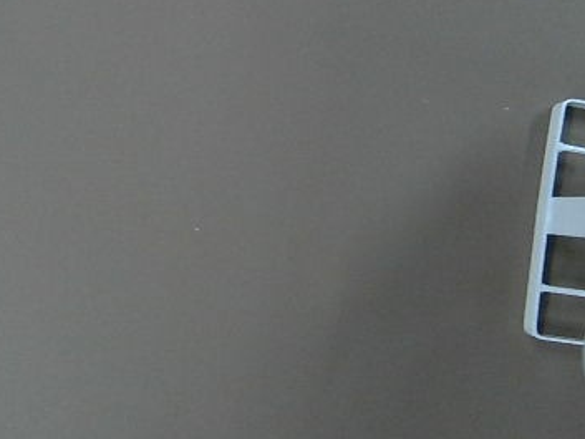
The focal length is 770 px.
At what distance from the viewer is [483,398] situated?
44.4cm

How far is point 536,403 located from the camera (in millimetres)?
447

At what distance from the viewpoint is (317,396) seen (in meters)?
0.436

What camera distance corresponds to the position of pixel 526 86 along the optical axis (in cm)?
44.3

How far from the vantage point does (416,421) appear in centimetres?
44.1

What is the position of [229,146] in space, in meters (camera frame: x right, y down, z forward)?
(-0.035, -0.041, 0.430)

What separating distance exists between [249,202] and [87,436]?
15.6cm

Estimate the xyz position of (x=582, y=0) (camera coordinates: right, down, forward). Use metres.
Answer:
(0.164, -0.125, 0.446)

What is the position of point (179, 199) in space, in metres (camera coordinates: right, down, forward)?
(-0.063, -0.011, 0.427)

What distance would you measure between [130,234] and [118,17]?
12.3 centimetres

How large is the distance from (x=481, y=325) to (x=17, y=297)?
0.843 ft

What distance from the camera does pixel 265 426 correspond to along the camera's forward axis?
433 millimetres

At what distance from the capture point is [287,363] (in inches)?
17.09

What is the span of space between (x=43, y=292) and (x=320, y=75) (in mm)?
197

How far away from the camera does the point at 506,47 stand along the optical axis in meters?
0.442

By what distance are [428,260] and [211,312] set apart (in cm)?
12.4

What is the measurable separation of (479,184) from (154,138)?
0.183 meters

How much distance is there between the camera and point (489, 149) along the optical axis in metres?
0.442
